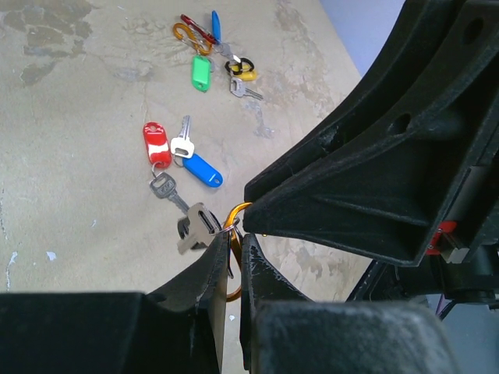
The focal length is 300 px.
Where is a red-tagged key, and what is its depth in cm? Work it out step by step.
Pixel: (154, 134)
Opposite edges: (146, 147), (167, 142)
Apparent size = sqrt((167 - 146)^2 + (147 - 142)^2) = 22 px
Real size ≈ 2.1 cm
Depth = focal length * real size / apparent size = 300 * 2.1 / 22 = 28.6 cm
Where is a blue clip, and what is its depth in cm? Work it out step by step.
Pixel: (196, 165)
Opposite edges: (187, 158), (220, 185)
Apparent size = sqrt((220 - 187)^2 + (185 - 158)^2) = 43 px
Real size ≈ 4.3 cm
Depth = focal length * real size / apparent size = 300 * 4.3 / 43 = 30.0 cm
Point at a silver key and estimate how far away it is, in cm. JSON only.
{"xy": [238, 89], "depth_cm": 38.9}
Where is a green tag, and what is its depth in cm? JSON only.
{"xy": [201, 65], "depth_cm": 36.0}
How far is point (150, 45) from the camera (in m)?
0.33
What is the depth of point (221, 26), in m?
0.41
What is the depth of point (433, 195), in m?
0.12
